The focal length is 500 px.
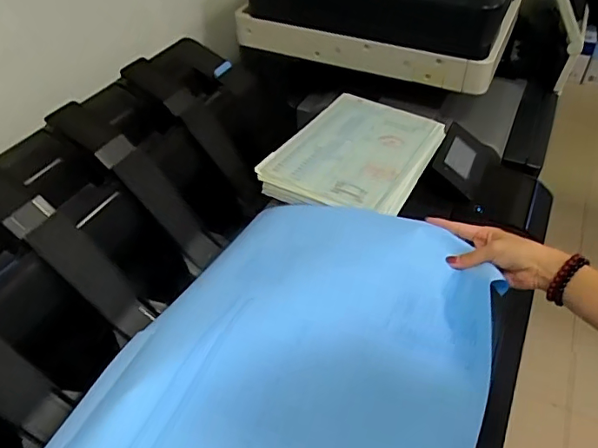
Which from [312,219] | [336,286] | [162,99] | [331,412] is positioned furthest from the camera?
[162,99]

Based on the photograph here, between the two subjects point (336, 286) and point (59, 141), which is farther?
point (59, 141)

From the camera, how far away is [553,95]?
4.081 feet

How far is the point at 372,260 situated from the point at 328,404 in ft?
0.63

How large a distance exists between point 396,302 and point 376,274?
1.78 inches

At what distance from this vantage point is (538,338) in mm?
1613

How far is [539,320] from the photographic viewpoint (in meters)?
1.59

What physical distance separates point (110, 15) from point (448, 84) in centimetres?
94.0

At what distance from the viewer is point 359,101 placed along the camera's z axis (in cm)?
93.0

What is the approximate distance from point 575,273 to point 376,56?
2.274 feet

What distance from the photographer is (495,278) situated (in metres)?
0.59

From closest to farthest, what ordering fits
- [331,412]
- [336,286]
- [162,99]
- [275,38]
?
[331,412] < [336,286] < [162,99] < [275,38]

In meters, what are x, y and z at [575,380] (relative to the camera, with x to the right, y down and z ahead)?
(0.839, 0.476, 1.472)

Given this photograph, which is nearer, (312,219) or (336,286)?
(336,286)

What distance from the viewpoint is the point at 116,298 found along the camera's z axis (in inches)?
28.24

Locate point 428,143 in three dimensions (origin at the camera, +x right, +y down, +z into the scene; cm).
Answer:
(22.1, -13.8, 84.8)

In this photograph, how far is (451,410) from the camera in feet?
1.79

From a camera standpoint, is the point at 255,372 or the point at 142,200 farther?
the point at 142,200

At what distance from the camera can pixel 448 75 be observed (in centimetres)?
103.6

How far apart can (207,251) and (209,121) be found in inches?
9.37

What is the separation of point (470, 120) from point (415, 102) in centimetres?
16.3

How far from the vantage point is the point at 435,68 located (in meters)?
1.03

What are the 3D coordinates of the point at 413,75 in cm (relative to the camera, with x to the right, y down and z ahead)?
(24.7, -32.2, 107.1)
